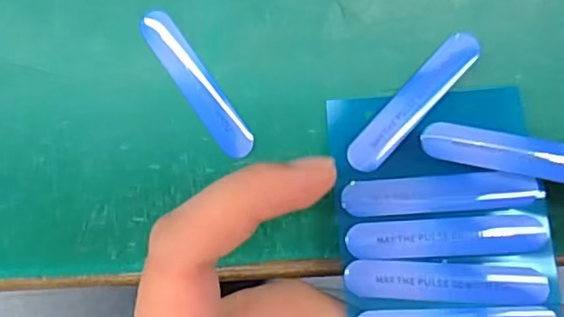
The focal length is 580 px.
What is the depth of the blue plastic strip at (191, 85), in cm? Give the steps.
Edge pixels: (146, 13), (246, 157)
Real size ≈ 5.2 cm
Apparent size = sqrt((246 - 146)^2 + (157 - 13)^2) = 175 px
Distance from the camera = focal length * real size / apparent size = 580 * 5.2 / 175 = 17.2 cm
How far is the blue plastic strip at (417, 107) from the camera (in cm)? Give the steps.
Edge pixels: (474, 36), (352, 169)
Real size ≈ 5.2 cm
Apparent size = sqrt((474 - 352)^2 + (169 - 36)^2) = 180 px
Distance from the camera = focal length * real size / apparent size = 580 * 5.2 / 180 = 16.8 cm
